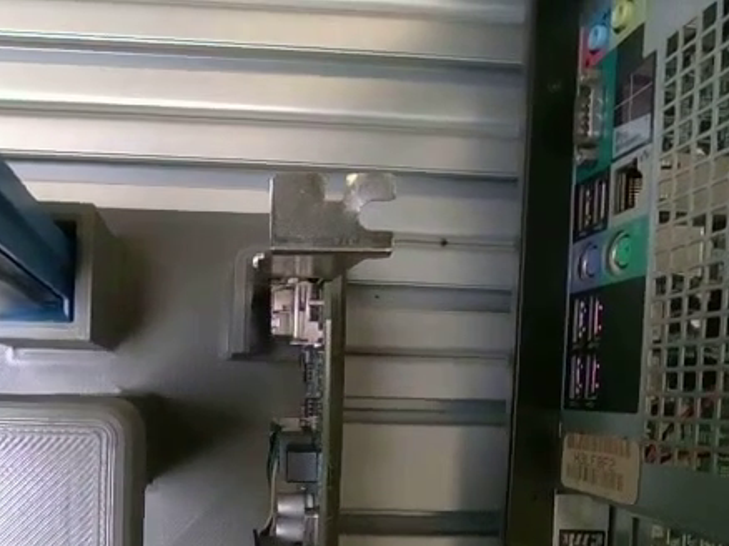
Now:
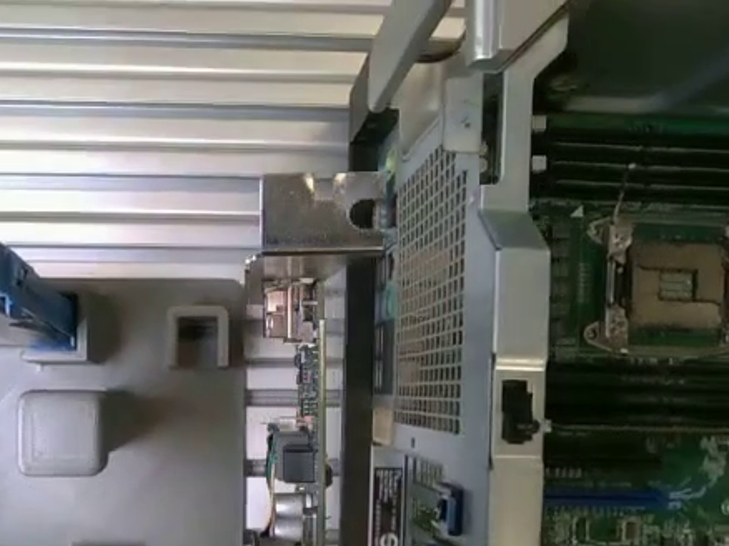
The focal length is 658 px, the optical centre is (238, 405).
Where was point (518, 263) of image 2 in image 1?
out of view
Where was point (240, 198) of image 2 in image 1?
[345, 88]
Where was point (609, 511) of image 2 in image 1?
out of view
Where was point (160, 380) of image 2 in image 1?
[214, 376]
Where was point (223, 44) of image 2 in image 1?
out of view
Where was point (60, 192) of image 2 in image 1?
[53, 67]
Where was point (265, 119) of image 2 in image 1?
out of view
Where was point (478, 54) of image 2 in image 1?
out of view
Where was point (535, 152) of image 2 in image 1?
out of view
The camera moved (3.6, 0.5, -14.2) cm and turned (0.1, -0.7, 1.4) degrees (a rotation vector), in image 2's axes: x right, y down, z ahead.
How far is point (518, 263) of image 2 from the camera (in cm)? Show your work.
In image 1: out of view, so can't triangulate
Estimated depth ~ 19.9 cm
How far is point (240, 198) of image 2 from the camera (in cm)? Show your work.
In image 1: (345, 88)
Lens distortion: small
With the camera's turn undone = (345, 88) rotated by (-0.1, 0.7, -1.4) degrees = (345, 86)
Shift in y = 86 - 198 = -112 px
Pixels from centre = 86 - 405 = -319 px
Depth = (focal length * move down - pixels from centre * move ahead) / shift = (658 * 0.5 - (-319) * (-14.2)) / (-112) = (329 - 4529.8) / (-112) = -4200.8 / (-112) = 37.5 cm
